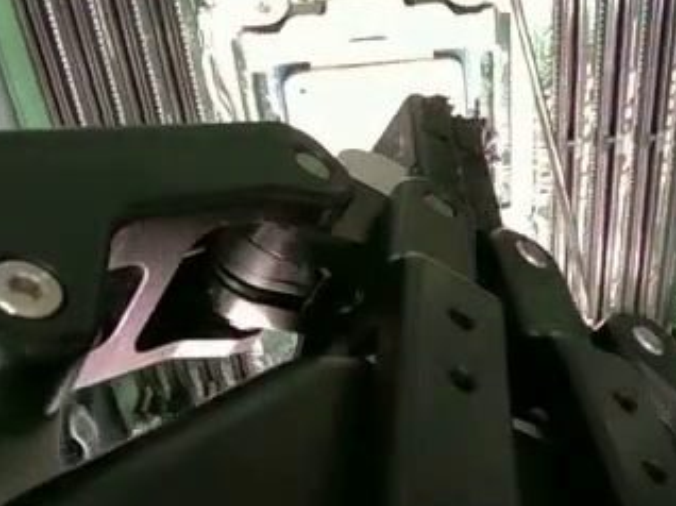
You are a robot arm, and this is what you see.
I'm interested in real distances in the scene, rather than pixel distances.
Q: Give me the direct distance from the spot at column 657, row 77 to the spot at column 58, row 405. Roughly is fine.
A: 0.17 m.
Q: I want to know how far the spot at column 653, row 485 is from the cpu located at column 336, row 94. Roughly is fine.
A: 0.13 m.
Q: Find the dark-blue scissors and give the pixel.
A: No dark-blue scissors visible.
